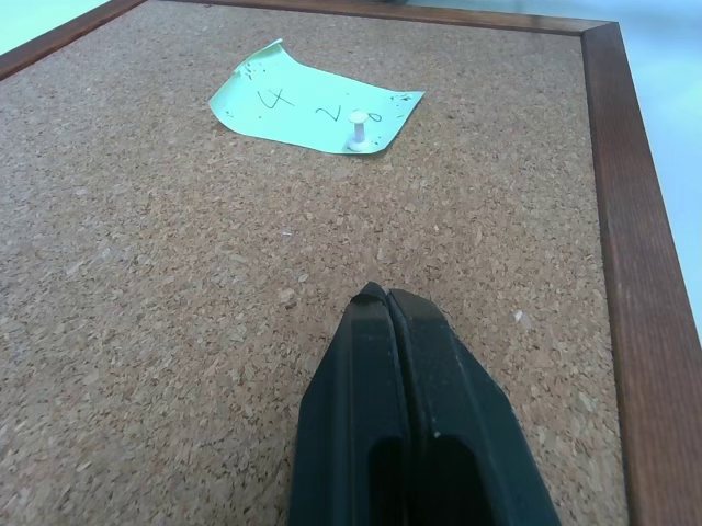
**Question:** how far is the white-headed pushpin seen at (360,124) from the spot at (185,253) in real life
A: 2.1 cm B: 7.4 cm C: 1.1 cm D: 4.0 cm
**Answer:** B

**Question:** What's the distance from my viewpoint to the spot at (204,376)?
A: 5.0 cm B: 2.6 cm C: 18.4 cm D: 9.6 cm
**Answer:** D

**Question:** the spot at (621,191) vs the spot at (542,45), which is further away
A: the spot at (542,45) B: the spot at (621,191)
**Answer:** A

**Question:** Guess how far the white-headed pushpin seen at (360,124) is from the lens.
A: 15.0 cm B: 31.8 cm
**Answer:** A

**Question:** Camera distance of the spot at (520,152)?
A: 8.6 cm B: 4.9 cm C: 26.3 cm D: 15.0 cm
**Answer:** D

